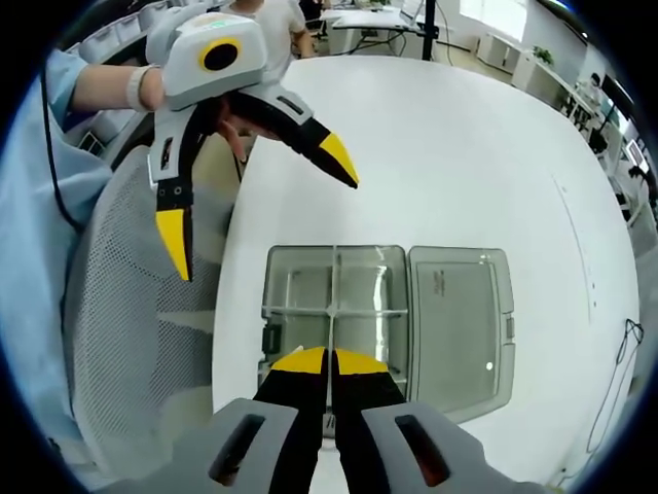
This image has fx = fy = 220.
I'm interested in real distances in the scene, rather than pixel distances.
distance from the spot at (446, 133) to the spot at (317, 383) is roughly 372 mm
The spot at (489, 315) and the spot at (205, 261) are 324 mm apart.
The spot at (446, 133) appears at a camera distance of 277 mm.
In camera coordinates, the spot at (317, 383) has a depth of 72 mm.
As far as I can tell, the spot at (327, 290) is 210 mm from the camera.
